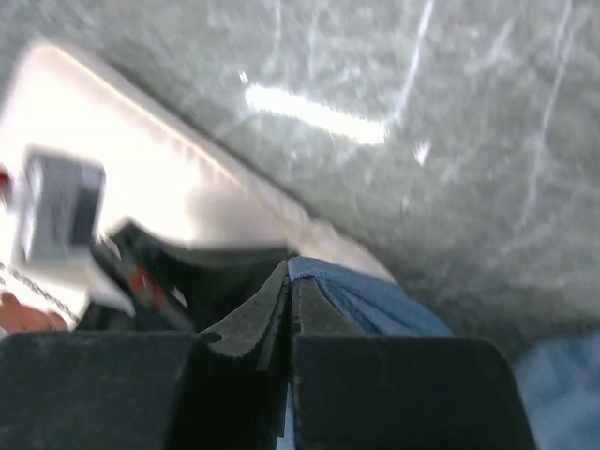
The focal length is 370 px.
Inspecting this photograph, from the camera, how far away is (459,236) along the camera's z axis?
31.2 cm

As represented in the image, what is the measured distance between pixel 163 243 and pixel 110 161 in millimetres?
169

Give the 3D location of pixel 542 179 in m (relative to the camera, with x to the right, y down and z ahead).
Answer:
(0.186, -0.034, 0.289)

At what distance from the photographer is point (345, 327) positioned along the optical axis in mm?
81

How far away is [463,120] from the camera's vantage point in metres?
0.30

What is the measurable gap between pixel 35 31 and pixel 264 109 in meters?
0.28

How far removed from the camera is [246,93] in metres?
0.34

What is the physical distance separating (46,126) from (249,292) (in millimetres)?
265

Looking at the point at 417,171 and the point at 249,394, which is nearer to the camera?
the point at 249,394

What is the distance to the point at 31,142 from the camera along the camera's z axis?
0.35m

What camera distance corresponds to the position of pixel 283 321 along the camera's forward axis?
90mm

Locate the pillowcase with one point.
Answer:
(375, 304)

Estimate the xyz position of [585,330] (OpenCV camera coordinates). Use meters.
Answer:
(0.227, 0.088, 0.298)

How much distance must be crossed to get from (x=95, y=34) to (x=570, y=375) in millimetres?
535

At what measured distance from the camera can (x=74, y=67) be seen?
1.044 feet

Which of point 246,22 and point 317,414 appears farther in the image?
point 246,22

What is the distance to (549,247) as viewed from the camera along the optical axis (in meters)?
0.29

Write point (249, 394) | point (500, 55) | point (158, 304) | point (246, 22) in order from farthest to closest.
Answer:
point (246, 22) → point (500, 55) → point (158, 304) → point (249, 394)
